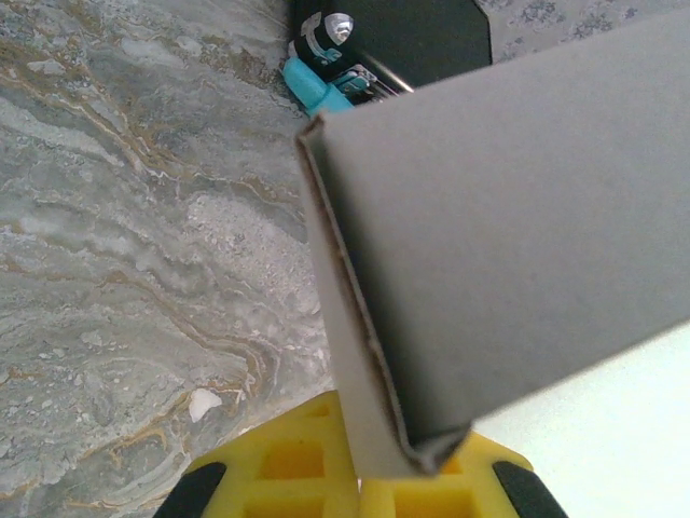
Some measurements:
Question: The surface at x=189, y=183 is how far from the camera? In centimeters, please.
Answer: 27.1 centimeters.

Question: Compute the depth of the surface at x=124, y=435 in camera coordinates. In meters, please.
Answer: Around 0.223 meters.

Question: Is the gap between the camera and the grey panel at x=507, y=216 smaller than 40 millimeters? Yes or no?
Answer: no

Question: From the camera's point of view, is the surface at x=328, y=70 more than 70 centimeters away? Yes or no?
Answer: no

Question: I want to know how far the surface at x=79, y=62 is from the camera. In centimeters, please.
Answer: Estimated at 23.0 centimeters.

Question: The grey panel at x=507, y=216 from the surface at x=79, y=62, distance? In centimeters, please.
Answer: Just about 26.3 centimeters.

